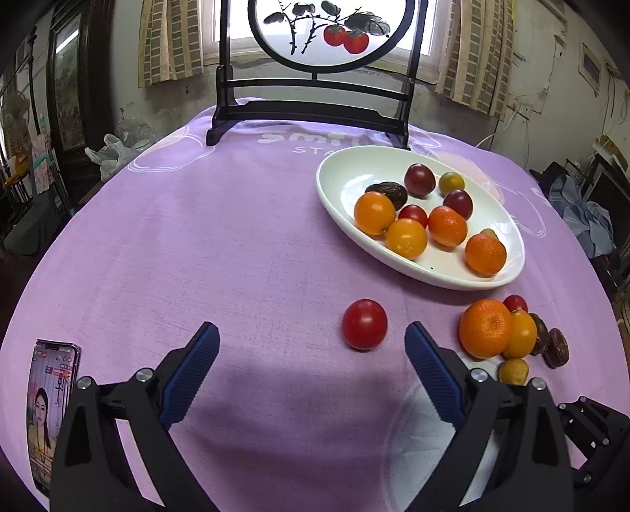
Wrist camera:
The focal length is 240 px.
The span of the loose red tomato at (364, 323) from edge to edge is 3.0 cm.
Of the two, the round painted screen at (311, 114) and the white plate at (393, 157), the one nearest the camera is the white plate.
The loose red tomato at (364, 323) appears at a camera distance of 14.1 cm.
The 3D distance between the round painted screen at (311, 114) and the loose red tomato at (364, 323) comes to 40.2 cm.
